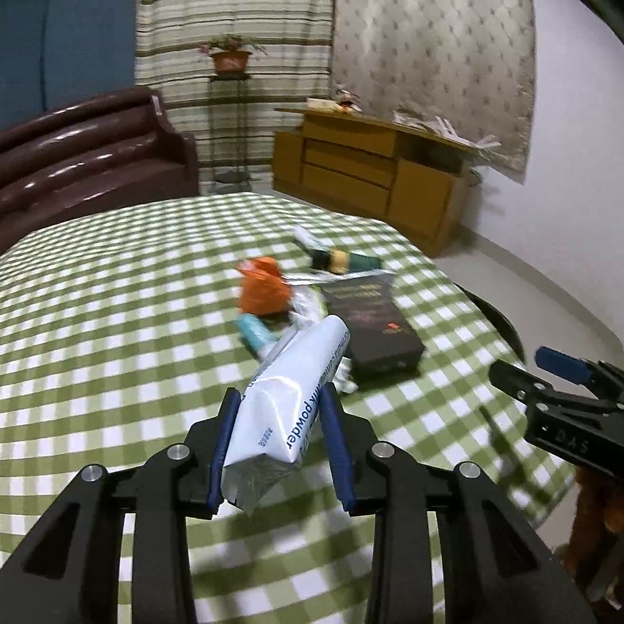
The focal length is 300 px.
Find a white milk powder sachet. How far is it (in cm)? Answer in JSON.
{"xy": [294, 384], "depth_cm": 10.4}
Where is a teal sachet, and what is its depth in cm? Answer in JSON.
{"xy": [256, 331], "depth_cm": 19.0}
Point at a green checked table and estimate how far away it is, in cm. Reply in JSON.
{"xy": [83, 336], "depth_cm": 20.4}
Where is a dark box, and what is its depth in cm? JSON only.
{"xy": [371, 327], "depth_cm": 18.1}
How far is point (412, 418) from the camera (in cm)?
16.0
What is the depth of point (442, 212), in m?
1.19
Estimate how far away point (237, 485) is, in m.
0.09
